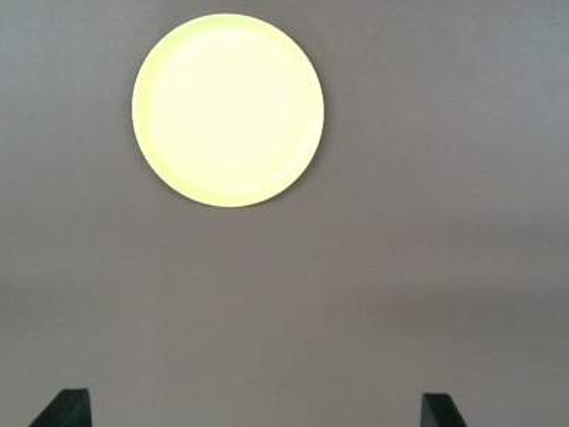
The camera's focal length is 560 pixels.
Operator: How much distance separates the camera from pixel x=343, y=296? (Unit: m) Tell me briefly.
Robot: I'd estimate 0.595 metres.
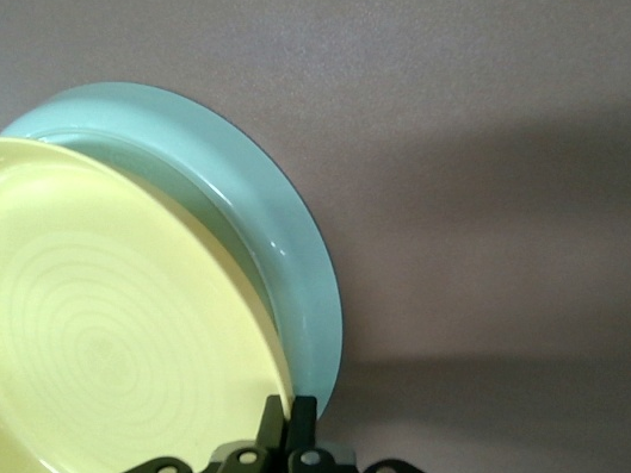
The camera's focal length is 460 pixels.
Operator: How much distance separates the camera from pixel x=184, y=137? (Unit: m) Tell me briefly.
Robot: I'd estimate 0.167 metres.
